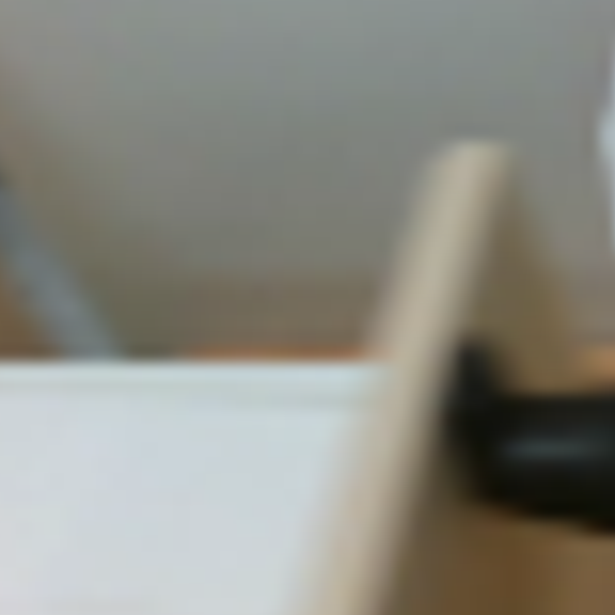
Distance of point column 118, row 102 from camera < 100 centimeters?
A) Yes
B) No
A
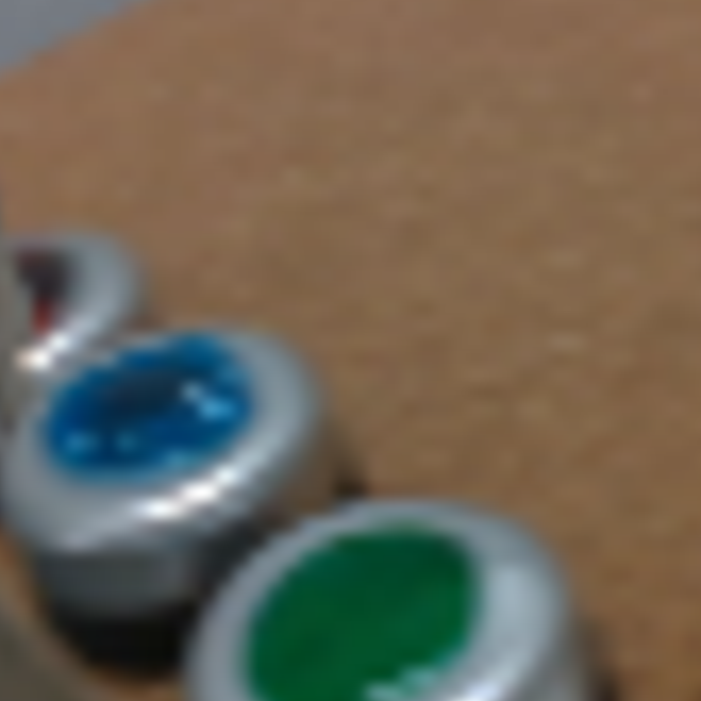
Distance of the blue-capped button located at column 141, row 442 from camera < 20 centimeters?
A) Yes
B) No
B
